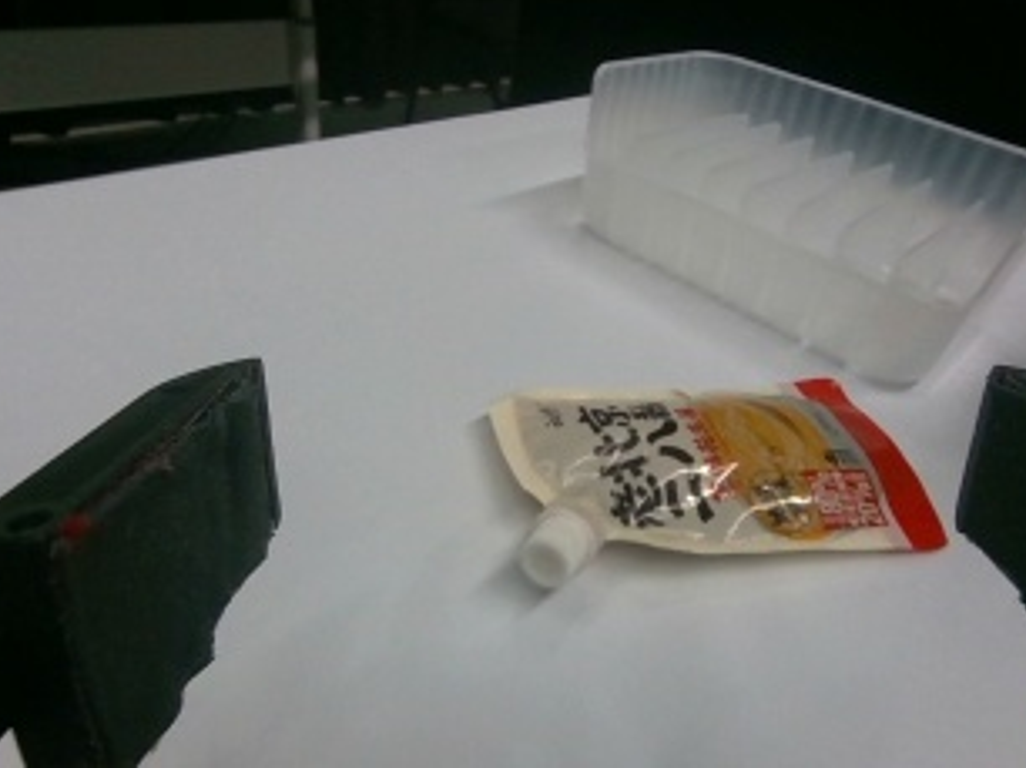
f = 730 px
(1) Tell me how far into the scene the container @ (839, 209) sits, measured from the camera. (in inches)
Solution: 14.6 inches.
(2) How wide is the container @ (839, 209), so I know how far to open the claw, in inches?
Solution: 8.8 inches.
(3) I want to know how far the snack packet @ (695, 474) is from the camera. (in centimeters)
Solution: 26.0 centimeters.
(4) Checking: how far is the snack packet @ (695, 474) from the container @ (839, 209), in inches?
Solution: 7.4 inches.
